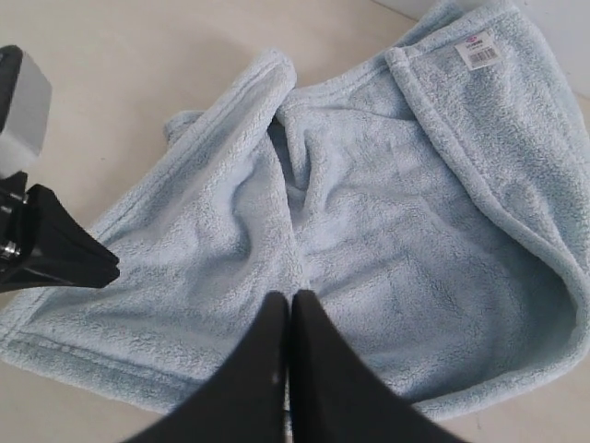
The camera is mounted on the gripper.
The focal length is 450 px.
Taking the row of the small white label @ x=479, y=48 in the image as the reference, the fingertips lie below it.
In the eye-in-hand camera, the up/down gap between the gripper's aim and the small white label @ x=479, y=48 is 5.8 cm up.
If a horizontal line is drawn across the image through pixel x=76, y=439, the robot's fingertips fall above it.
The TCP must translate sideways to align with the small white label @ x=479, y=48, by 17.6 cm right.
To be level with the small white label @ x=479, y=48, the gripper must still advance 34.3 cm.
